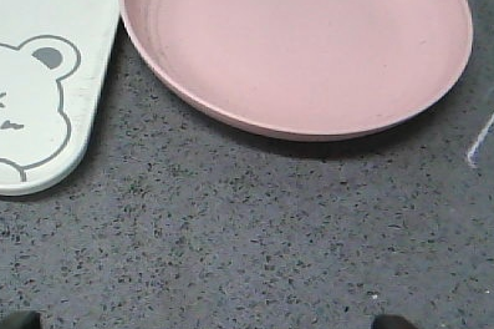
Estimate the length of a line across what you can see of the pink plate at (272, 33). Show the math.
True size ≈ 18.7 cm
Endpoints: (130, 33), (472, 33)
Apparent size = 472 − 130 = 342 px
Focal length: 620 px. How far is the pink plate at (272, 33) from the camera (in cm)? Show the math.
Depth = focal length × true size / apparent size = 620 × 18.7 / 342 = 33.9 cm
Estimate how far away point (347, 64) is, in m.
0.354
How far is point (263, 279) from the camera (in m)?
0.283
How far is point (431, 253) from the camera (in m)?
0.297
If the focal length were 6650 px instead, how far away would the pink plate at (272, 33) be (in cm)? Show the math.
Depth = focal length × true size / apparent size = 6650 × 18.7 / 342 = 363.6 cm
